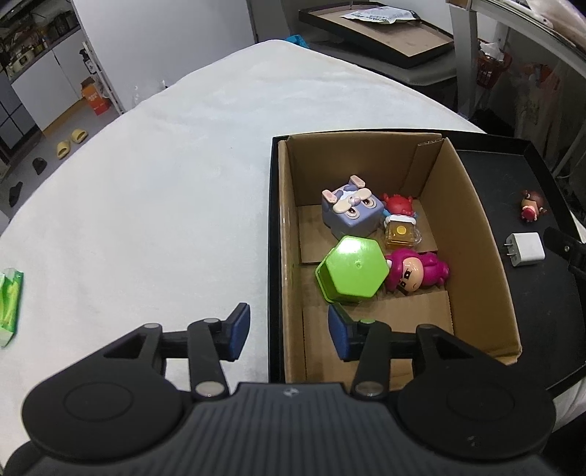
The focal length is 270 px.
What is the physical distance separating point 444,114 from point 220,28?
4.579 feet

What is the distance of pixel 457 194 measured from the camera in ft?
0.619

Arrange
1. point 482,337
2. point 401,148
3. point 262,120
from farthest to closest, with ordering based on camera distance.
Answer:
1. point 262,120
2. point 401,148
3. point 482,337

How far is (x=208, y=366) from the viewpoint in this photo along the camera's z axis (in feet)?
0.228

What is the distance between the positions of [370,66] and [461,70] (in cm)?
20.3

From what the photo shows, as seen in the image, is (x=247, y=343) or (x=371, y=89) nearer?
(x=247, y=343)

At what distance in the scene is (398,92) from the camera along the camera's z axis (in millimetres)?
379

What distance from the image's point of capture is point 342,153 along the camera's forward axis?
0.219 m

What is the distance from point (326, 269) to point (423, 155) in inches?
5.34

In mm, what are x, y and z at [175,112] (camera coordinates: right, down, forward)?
(-211, -246, 432)

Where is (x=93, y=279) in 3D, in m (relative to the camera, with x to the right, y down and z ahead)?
(-0.247, 0.043, 0.277)

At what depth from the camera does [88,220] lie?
330 mm

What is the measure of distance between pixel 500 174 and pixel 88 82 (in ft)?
7.113

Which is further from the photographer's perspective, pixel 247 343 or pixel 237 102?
pixel 237 102

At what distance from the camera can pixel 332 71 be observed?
43.4cm

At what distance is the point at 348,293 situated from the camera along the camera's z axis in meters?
0.189

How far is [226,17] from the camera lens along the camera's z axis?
1.080 meters

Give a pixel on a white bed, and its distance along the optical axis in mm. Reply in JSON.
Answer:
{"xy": [147, 205], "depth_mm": 323}
